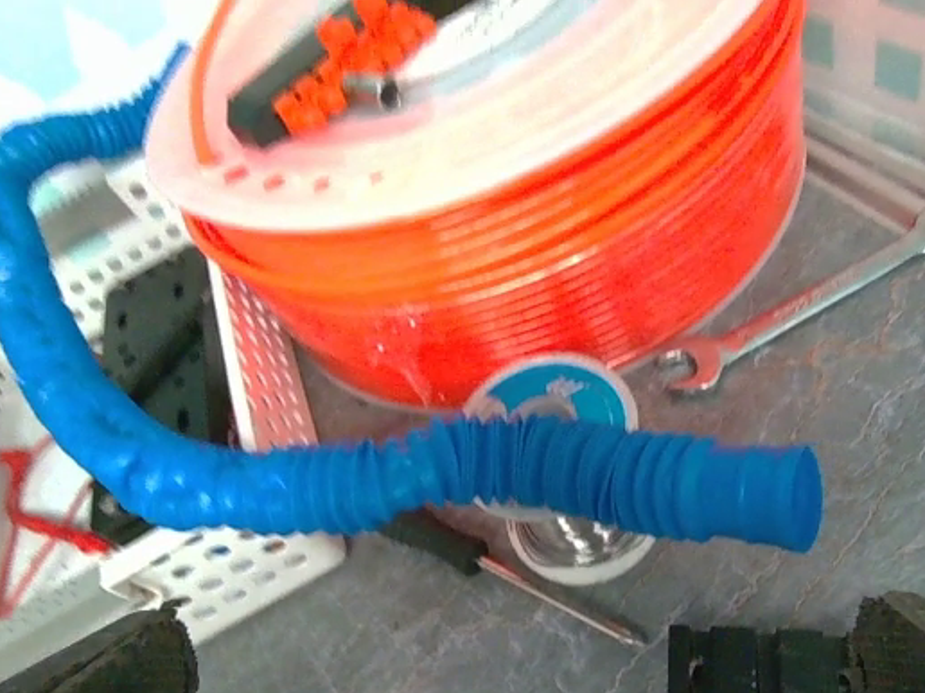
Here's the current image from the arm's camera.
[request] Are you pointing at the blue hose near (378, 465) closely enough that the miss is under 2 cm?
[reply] no
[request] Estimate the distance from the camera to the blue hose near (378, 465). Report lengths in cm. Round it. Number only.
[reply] 20
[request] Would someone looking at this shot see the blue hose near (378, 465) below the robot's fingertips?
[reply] no
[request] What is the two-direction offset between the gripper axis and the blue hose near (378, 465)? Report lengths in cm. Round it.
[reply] 4 left / 3 down
